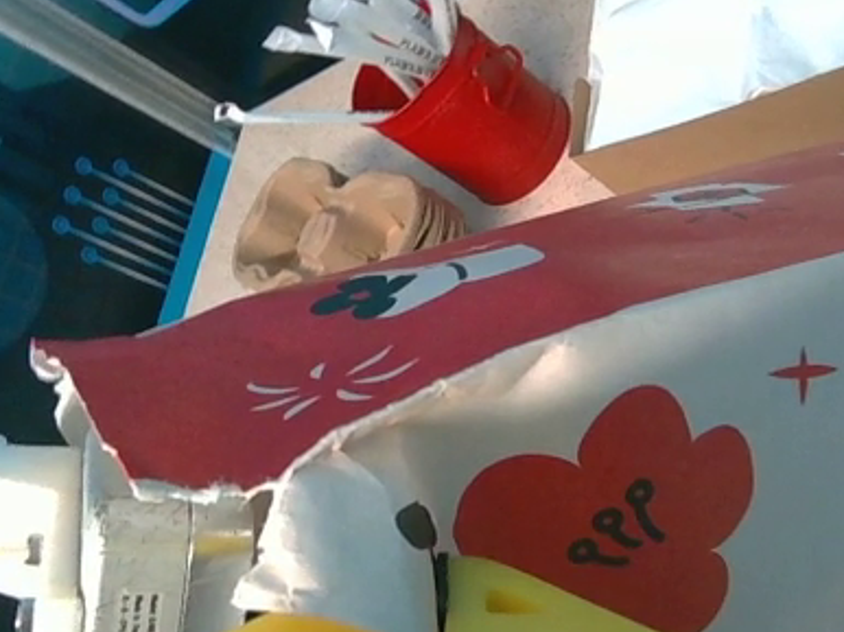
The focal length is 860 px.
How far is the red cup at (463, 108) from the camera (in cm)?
53.6
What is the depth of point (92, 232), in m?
0.934
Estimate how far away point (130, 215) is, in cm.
96.8
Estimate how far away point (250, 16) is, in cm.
87.4
